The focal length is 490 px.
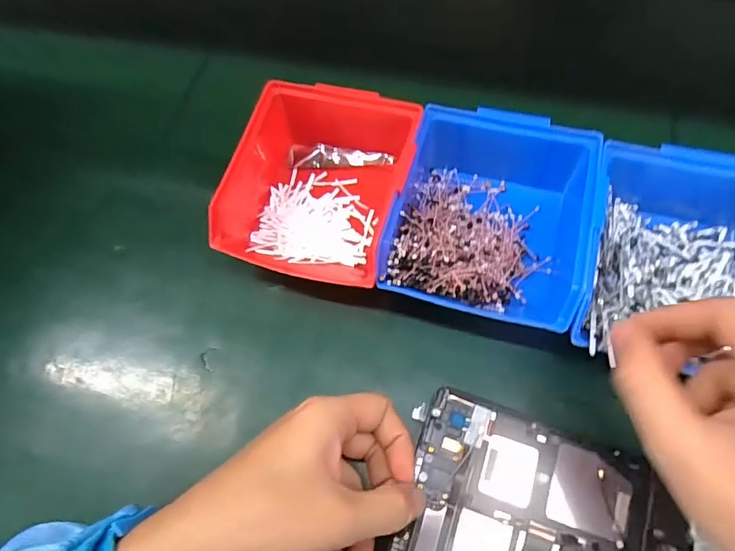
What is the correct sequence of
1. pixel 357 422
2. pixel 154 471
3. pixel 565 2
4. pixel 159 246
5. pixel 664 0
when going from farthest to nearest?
pixel 565 2 → pixel 664 0 → pixel 159 246 → pixel 154 471 → pixel 357 422

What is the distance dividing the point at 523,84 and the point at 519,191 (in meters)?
0.649

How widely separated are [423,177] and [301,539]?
269 mm

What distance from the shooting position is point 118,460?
0.333 meters

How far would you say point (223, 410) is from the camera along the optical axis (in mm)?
331

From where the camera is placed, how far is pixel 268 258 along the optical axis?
0.339 metres

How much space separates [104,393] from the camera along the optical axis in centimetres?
33.6

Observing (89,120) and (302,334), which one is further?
(89,120)

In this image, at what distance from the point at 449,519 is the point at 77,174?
71.9 cm

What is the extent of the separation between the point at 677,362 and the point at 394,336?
170 mm

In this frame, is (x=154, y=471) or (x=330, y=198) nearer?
(x=154, y=471)

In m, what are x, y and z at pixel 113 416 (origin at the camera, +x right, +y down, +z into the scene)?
(-0.175, 0.097, 0.335)

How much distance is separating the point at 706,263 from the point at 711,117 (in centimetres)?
59.4

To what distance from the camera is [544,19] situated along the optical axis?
872 millimetres

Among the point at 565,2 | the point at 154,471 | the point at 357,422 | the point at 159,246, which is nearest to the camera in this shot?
the point at 357,422

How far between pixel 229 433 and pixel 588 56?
87.9 cm

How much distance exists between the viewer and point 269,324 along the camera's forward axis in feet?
1.159

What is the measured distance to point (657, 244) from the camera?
352 millimetres

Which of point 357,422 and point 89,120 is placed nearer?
point 357,422

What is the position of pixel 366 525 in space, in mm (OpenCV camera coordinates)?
(0, 122, 237)

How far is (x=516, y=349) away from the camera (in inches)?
13.52

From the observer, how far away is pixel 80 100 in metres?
0.778

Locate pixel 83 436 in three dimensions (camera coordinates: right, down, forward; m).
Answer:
(-0.203, 0.115, 0.347)
